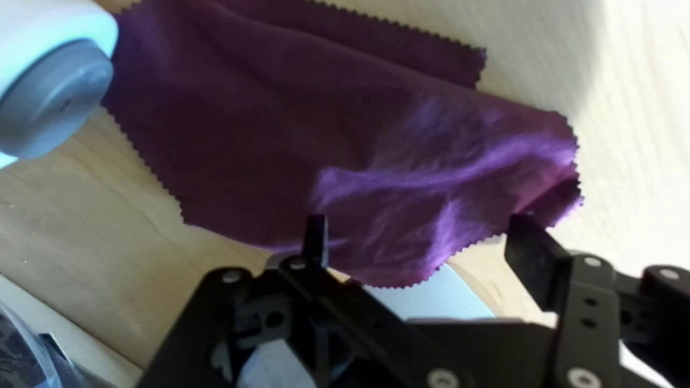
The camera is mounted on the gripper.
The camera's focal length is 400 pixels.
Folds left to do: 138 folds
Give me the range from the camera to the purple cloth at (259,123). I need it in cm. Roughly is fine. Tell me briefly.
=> Roughly 16 cm.
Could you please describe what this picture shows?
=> A black robotic gripper is held over a crumpled purple cloth with zigzag edges, which lies on a light wooden surface near a white and grey object.
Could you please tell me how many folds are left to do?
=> There are 138 folds left to do.
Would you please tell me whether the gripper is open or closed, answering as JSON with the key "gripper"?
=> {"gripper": "open"}
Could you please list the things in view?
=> Purple cloth, black gripper, white and grey object, wooden surface, light-blue item, clear curved object.
